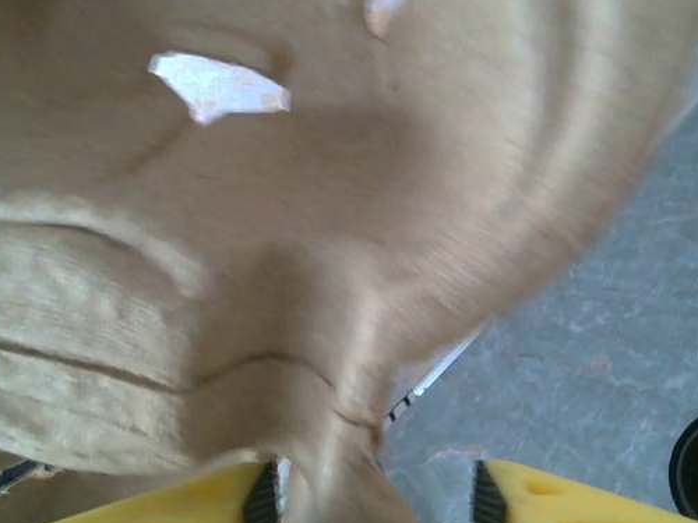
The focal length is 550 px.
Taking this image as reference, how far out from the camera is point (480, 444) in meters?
0.561

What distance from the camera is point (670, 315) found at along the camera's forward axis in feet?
1.570

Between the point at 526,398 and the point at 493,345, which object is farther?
the point at 493,345

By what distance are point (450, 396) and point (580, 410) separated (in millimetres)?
180

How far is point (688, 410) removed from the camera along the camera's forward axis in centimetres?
41.5

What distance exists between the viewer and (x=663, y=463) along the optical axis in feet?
1.329

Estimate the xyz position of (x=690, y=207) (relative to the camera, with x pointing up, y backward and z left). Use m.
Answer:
(0.055, -0.536, -0.346)

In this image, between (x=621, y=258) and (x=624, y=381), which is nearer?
(x=624, y=381)

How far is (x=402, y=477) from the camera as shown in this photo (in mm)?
623

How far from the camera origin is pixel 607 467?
0.438 meters

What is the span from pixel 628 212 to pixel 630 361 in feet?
0.645

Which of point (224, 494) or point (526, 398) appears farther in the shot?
point (526, 398)

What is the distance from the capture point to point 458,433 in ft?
1.957

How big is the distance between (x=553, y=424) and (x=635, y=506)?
1.576 ft

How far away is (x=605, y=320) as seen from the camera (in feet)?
1.752

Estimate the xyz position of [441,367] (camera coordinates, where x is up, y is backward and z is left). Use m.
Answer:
(-0.136, -0.691, -0.119)

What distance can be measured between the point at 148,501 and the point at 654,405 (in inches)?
18.56
